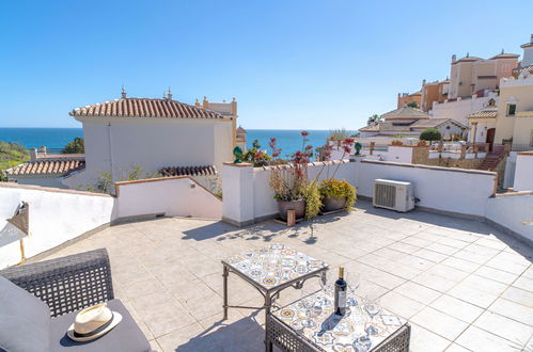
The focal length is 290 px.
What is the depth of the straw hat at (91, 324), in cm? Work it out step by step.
Opposite edges: (67, 337), (117, 312)
Real size ≈ 39.1 cm
Apparent size = sqrt((117 - 67)^2 + (337 - 312)^2) = 56 px
Distance = focal length * real size / apparent size = 290 * 39.1 / 56 = 202.5 cm
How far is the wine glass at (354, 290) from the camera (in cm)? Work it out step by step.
Opposite edges: (352, 271), (354, 304)
Real size ≈ 27.4 cm
Apparent size = sqrt((354 - 352)^2 + (304 - 271)^2) = 33 px
Distance = focal length * real size / apparent size = 290 * 27.4 / 33 = 240.8 cm
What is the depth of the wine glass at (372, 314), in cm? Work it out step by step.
Opposite edges: (372, 301), (372, 335)
Real size ≈ 26.2 cm
Apparent size = 335 - 301 = 34 px
Distance = focal length * real size / apparent size = 290 * 26.2 / 34 = 223.5 cm
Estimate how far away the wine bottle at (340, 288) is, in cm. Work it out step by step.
Opposite edges: (340, 266), (340, 315)
Real size ≈ 37.2 cm
Apparent size = 315 - 266 = 49 px
Distance = focal length * real size / apparent size = 290 * 37.2 / 49 = 220.2 cm
